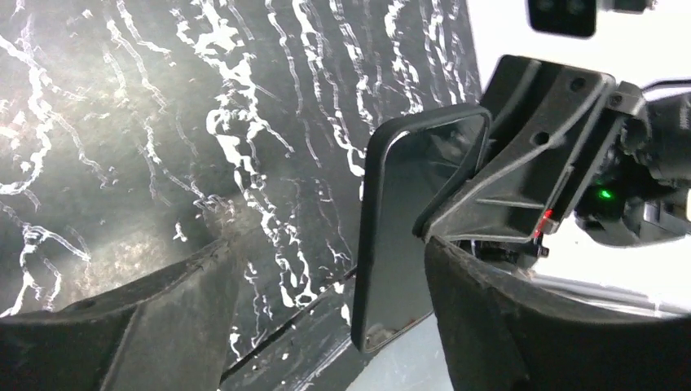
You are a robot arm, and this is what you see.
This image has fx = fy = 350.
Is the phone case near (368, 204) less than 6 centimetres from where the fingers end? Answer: Yep.
